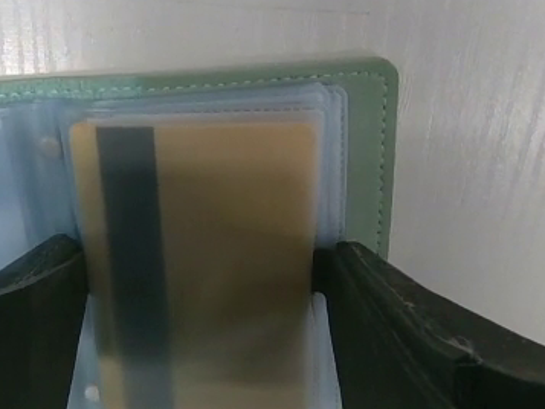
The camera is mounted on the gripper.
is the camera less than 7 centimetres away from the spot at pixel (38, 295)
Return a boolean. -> false
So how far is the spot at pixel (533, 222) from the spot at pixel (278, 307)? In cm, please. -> 7.1 centimetres
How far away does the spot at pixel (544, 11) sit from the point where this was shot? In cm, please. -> 14.1 centimetres
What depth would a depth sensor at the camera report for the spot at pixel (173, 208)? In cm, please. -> 13.6 centimetres
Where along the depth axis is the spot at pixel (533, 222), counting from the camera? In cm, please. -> 16.3 centimetres
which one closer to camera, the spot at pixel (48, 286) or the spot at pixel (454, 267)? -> the spot at pixel (48, 286)
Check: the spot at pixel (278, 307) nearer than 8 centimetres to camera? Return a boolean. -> false
